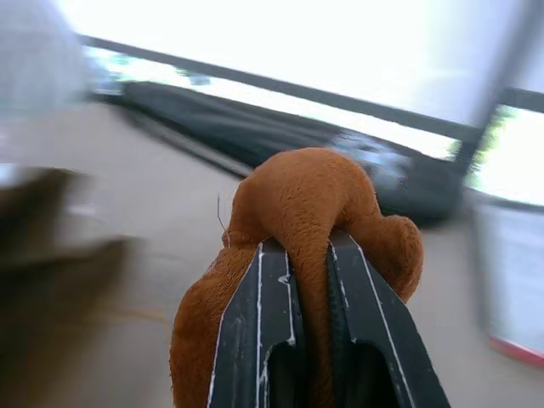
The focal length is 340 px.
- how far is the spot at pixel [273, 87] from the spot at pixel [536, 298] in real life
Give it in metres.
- 0.725 m
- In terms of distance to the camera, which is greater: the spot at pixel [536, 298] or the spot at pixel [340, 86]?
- the spot at pixel [340, 86]
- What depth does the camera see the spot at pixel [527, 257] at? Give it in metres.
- 0.348 m
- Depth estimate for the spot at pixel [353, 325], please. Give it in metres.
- 0.061 m
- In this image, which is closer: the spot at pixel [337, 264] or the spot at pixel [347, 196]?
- the spot at pixel [337, 264]
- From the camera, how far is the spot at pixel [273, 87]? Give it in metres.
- 0.869 m
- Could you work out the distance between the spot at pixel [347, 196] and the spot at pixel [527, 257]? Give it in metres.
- 0.357 m
